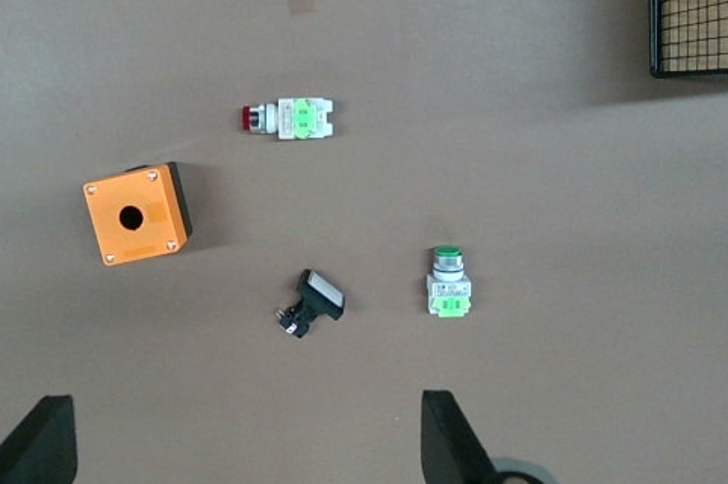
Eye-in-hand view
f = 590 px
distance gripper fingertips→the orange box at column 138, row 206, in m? 0.373
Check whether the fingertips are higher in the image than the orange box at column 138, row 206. no
